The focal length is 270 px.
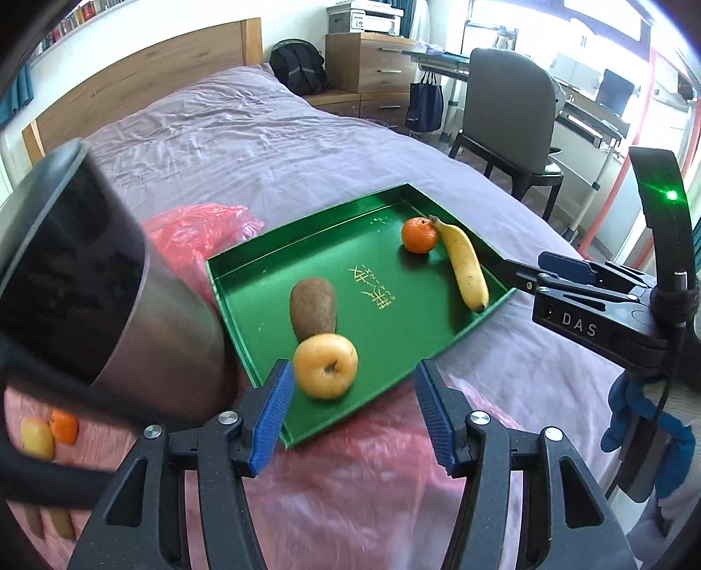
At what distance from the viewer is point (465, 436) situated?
6.9 centimetres

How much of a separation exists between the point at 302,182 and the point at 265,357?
29.4 cm

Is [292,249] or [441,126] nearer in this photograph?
[292,249]

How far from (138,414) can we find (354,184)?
40.4 centimetres

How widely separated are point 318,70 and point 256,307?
162.6 centimetres

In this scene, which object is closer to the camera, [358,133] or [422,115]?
[358,133]

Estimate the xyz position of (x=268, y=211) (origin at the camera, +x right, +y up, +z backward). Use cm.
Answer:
(-11.8, 12.1, -35.8)

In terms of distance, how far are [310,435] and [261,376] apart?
0.081m

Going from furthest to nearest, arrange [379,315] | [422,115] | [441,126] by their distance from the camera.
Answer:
1. [441,126]
2. [422,115]
3. [379,315]

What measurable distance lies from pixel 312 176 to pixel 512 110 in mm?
827

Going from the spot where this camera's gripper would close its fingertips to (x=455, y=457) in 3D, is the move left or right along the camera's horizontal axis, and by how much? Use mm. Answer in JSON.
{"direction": "right", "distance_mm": 30}

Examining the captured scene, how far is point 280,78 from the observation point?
1115 mm

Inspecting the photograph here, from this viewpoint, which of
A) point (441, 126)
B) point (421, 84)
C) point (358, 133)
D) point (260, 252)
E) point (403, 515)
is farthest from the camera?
point (441, 126)

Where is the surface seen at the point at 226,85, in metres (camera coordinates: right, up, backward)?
(-0.571, 0.963, -0.848)

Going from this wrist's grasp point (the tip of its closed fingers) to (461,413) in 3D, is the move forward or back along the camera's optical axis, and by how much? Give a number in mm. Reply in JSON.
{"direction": "back", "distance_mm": 53}

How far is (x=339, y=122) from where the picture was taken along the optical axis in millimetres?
644

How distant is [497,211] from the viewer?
0.382 metres

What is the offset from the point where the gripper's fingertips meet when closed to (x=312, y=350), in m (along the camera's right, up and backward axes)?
(-0.029, -0.005, -0.067)

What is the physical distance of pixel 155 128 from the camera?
700 millimetres

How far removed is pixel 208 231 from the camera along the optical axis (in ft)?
0.926

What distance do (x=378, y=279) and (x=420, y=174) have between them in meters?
0.261

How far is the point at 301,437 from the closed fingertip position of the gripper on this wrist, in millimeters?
83

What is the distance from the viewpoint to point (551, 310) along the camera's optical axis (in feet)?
0.364

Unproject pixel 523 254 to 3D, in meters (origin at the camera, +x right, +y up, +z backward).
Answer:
(0.245, 0.060, -0.325)

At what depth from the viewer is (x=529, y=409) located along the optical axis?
0.196 meters

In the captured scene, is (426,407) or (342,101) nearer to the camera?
(426,407)

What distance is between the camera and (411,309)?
0.273 meters
